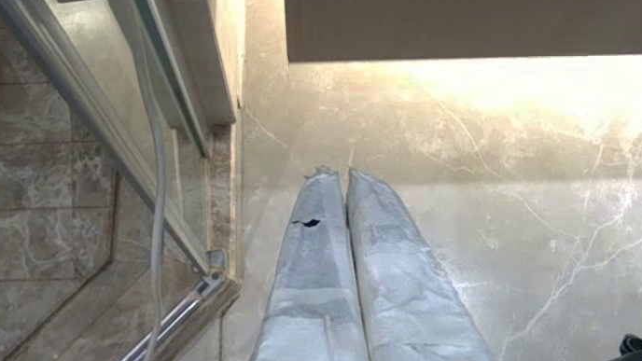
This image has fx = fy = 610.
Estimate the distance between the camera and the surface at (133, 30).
39.2 cm

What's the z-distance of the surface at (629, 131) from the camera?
71.6 cm

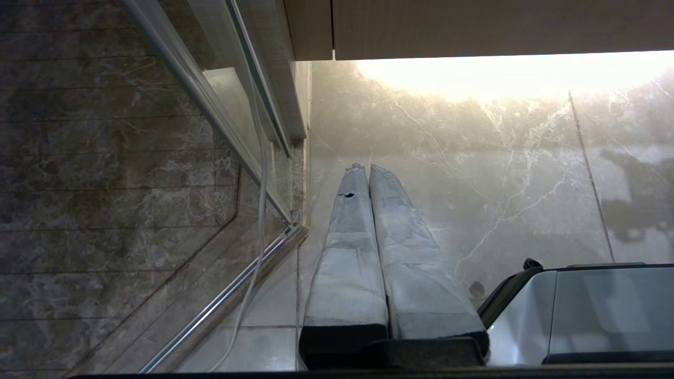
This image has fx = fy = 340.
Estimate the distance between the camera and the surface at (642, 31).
48.0 cm

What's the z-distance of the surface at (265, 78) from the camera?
43.6 cm

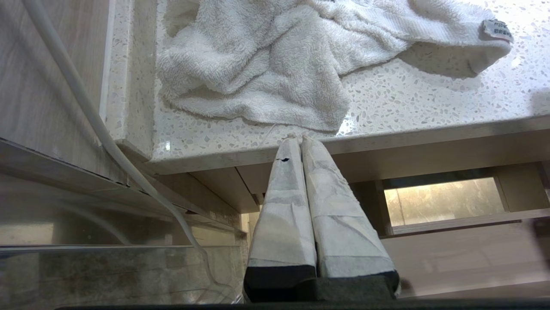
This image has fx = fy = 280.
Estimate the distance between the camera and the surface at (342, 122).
21.0 cm

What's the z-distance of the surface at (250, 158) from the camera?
22.1 cm

